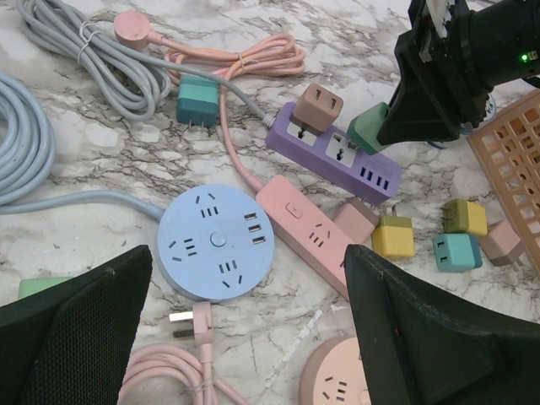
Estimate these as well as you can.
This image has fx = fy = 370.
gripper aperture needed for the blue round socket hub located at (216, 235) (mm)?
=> 105
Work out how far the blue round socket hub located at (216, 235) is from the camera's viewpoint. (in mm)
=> 332
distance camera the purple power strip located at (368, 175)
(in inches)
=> 16.3
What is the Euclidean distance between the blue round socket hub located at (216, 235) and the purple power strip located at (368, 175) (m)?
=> 0.191
